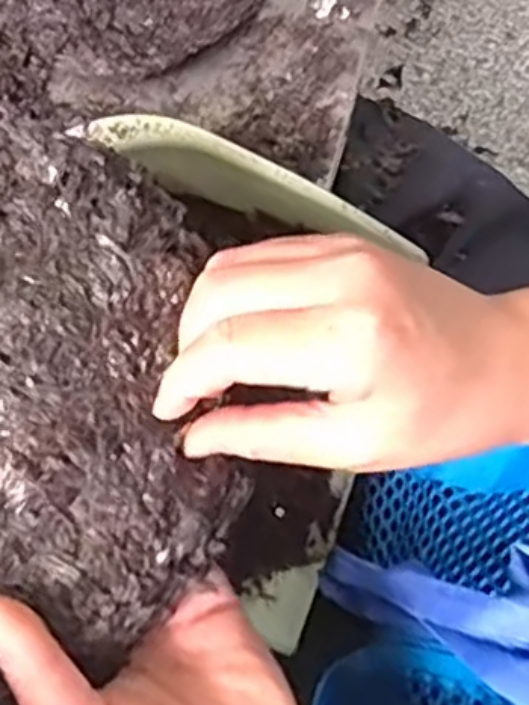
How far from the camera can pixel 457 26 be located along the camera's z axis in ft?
4.134

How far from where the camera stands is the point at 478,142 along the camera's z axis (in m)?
1.237

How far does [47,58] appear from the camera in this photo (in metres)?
0.494

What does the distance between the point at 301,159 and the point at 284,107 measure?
3.5cm

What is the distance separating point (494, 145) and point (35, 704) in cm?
112.1

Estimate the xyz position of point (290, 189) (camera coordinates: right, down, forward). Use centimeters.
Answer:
(1.4, -8.7, 44.5)

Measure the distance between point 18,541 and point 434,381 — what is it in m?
0.146

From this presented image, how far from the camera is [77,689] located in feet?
0.933

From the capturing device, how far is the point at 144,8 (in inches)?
19.83

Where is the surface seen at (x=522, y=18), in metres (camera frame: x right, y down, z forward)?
(0.394, -0.510, 1.273)

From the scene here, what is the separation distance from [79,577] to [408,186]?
0.339 m

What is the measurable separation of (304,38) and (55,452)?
0.334 m

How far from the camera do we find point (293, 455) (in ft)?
1.028

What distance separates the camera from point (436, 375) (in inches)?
11.09

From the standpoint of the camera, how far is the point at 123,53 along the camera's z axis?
0.495 m

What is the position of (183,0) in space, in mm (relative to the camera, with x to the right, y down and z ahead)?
(-50, -222, 507)

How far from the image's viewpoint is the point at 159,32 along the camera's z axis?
0.501m
